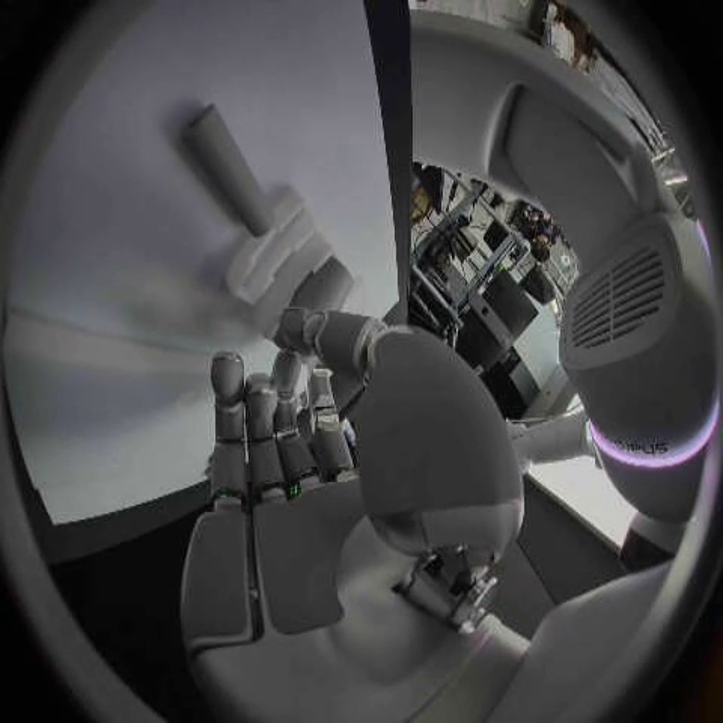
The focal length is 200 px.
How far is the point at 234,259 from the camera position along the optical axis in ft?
0.310

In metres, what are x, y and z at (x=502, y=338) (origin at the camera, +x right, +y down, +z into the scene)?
(0.851, -0.105, 0.997)

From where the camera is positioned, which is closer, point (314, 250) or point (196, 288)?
point (196, 288)

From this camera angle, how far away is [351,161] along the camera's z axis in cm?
10.1

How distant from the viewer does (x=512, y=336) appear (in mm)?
965

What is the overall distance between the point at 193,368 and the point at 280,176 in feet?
0.374

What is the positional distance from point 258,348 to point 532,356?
13.711 feet

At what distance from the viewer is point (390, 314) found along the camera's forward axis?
1.209 feet

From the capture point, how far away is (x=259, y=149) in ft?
0.213

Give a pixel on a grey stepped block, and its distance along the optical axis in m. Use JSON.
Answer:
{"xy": [279, 255], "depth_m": 0.108}

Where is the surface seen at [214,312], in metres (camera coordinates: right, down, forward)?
(-0.087, -0.024, 0.105)

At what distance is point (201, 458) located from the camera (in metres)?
0.190

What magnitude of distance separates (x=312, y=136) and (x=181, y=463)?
0.877ft

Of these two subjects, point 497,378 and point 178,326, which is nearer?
point 178,326

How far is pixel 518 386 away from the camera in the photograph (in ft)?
9.842

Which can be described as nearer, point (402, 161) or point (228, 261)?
point (228, 261)

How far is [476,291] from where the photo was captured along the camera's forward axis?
108.6 centimetres

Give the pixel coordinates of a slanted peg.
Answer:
(226, 149)

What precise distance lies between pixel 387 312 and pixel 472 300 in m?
1.019
